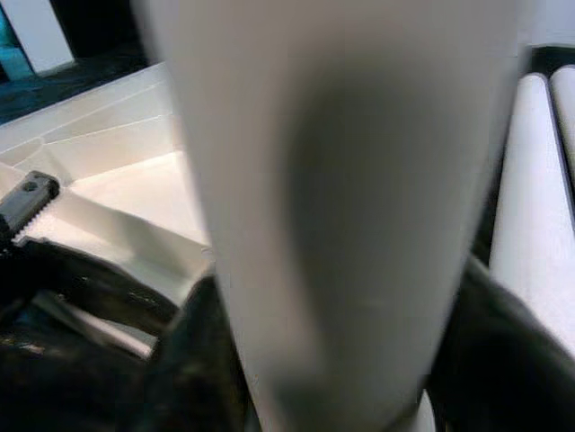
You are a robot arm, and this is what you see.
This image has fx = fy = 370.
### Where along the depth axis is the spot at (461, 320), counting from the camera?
6.1 centimetres.

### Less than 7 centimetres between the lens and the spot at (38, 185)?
Nope.

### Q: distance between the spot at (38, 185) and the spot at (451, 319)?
16.9 centimetres.

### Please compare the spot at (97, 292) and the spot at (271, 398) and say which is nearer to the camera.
The spot at (271, 398).

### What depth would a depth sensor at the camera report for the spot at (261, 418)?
6.5 centimetres.

